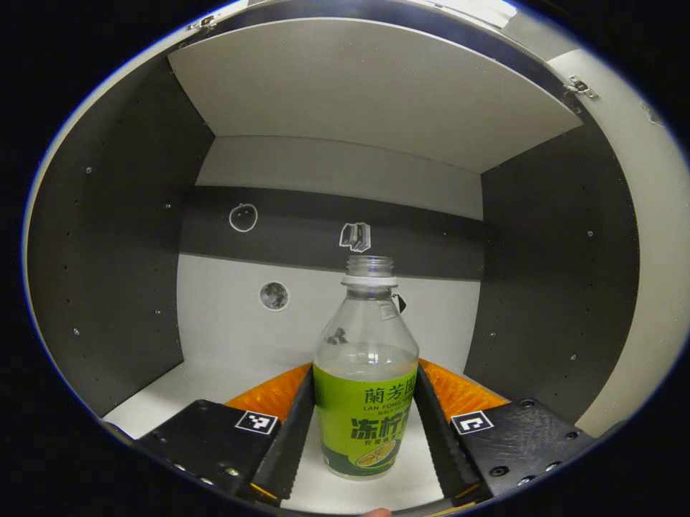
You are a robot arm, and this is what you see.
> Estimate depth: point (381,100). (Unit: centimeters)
Approximately 20.6 centimeters
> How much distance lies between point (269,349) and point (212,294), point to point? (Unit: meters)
Approximately 0.117 meters
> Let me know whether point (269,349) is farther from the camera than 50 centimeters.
No
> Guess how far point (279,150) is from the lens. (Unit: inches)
Approximately 11.4 inches
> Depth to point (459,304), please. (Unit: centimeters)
Approximately 32.3 centimeters
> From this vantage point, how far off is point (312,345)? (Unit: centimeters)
Approximately 29.2 centimeters
